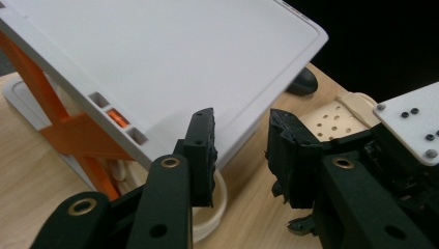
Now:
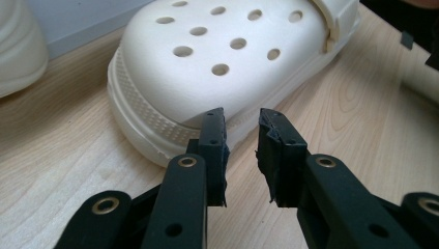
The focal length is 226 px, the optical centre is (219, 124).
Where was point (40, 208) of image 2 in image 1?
out of view
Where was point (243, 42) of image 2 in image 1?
hidden
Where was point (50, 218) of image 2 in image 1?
out of view
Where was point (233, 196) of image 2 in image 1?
out of view
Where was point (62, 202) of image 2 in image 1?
out of view
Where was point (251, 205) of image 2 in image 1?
out of view
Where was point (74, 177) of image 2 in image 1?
out of view
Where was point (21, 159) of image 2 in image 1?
out of view
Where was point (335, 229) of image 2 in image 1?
on the gripper
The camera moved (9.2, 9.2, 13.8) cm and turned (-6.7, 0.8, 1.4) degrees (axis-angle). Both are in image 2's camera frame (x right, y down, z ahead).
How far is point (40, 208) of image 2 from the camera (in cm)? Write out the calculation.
In image 1: out of view, so can't triangulate
Depth ≈ 11.1 cm
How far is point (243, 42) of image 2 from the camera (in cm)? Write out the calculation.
In image 1: hidden, so can't triangulate
Depth ≈ 12.3 cm
